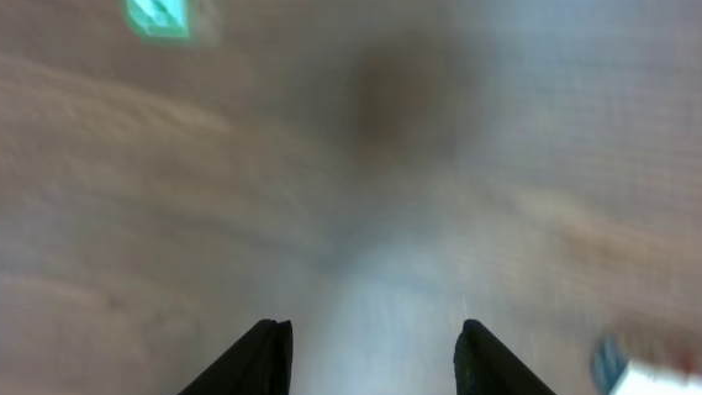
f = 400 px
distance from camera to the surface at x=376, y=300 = 258 millimetres
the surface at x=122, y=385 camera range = 336 millimetres
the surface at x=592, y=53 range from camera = 186 millimetres
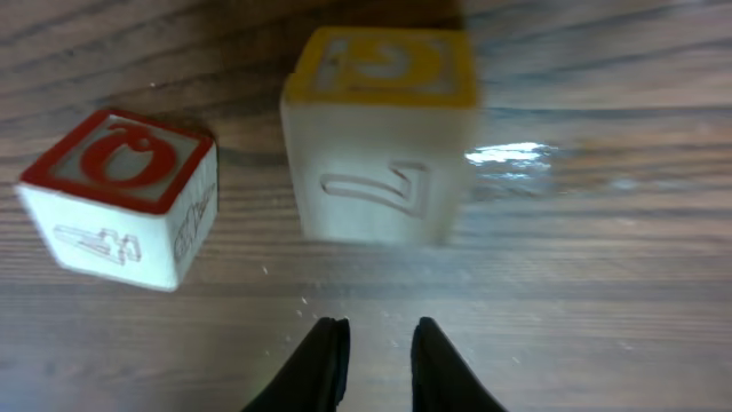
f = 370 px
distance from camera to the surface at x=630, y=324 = 136 millimetres
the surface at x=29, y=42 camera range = 83 millimetres
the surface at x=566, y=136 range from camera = 85 millimetres
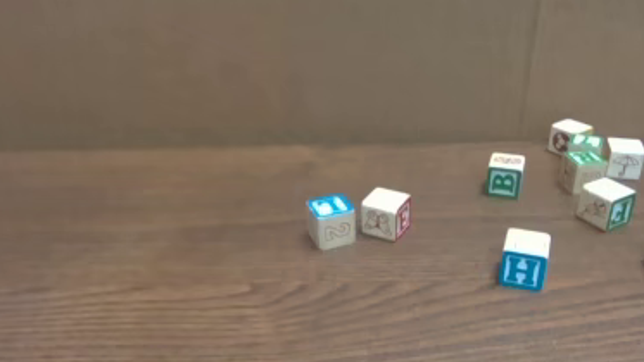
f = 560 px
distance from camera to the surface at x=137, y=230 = 480 millimetres
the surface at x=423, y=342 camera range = 336 millimetres
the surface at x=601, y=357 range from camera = 312 millimetres
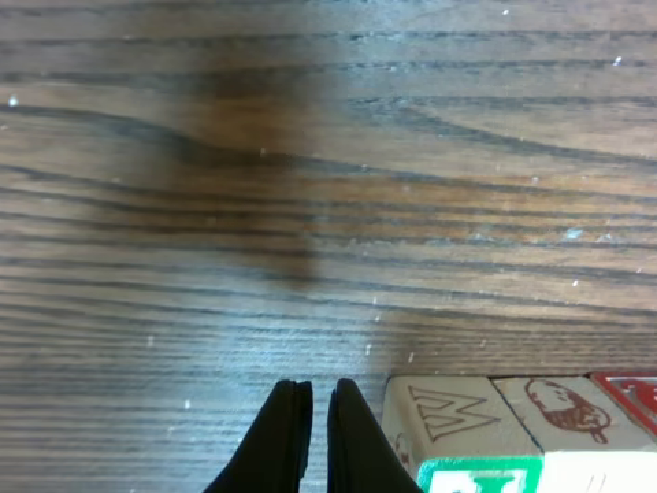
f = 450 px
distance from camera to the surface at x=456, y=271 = 119 millimetres
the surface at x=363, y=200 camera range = 109 millimetres
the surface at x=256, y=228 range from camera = 109 millimetres
